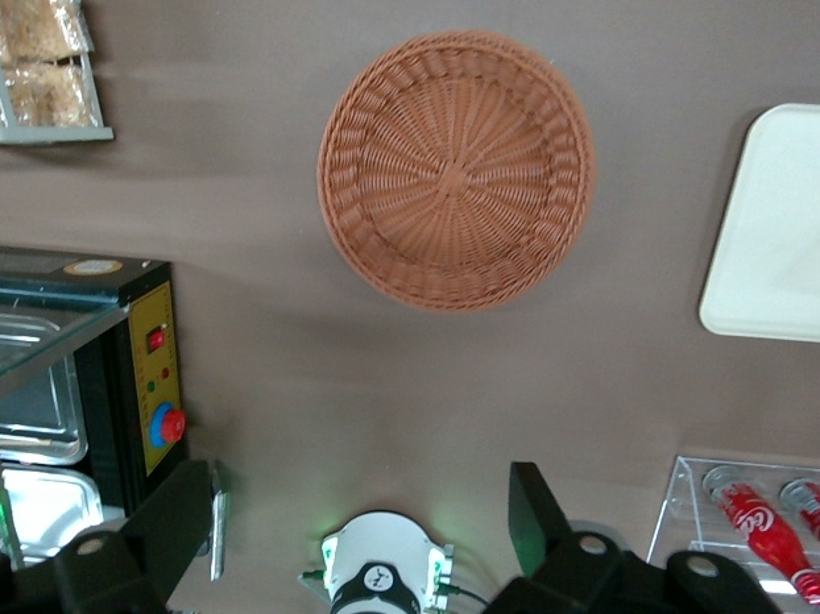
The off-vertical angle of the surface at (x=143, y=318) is 1°.
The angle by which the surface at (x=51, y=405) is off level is 6°.
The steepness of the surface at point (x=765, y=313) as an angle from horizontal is 1°.
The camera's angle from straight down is 20°.
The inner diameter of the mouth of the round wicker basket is 10.9 inches.
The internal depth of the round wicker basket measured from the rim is 1.9 inches.
